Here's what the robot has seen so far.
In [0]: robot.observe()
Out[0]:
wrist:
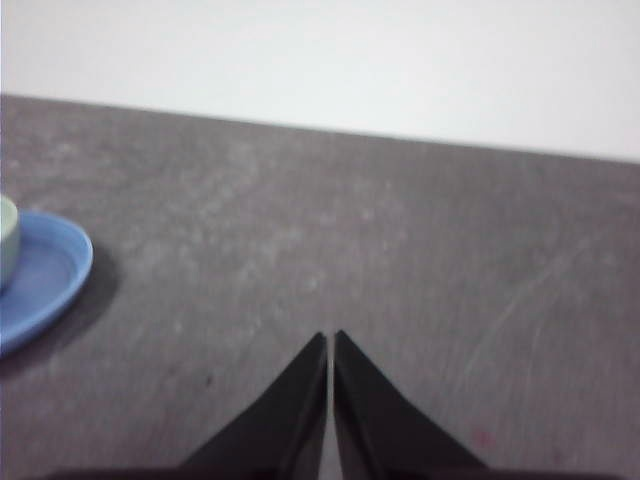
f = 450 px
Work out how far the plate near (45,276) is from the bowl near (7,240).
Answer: 63 mm
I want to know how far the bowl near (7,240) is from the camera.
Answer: 291 mm
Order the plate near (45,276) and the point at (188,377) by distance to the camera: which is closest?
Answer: the point at (188,377)
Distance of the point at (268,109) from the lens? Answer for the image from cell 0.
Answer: 730 mm
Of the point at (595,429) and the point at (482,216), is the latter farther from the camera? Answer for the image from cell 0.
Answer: yes
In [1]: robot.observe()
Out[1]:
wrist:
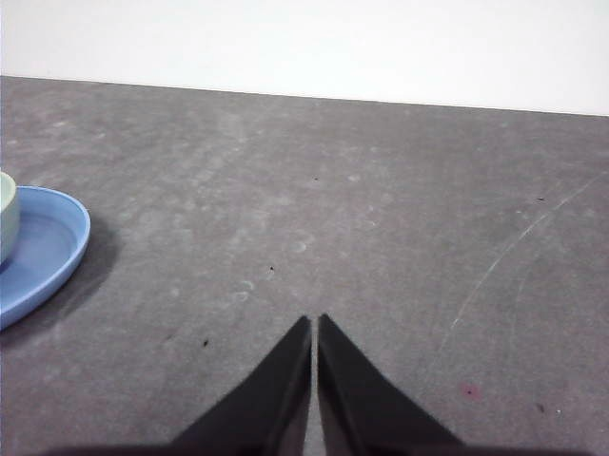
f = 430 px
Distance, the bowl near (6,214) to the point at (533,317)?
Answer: 361 mm
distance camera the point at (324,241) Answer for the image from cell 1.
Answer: 366 mm
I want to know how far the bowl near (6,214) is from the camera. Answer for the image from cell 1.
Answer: 286 mm
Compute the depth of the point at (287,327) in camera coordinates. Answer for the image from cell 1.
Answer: 282 mm
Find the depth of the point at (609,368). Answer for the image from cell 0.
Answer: 299 mm
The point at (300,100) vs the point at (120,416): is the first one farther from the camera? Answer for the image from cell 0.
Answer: yes
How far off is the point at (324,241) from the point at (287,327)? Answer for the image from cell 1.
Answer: 103 mm
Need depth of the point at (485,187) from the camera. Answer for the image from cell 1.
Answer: 454 mm
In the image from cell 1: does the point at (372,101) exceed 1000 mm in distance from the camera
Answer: no
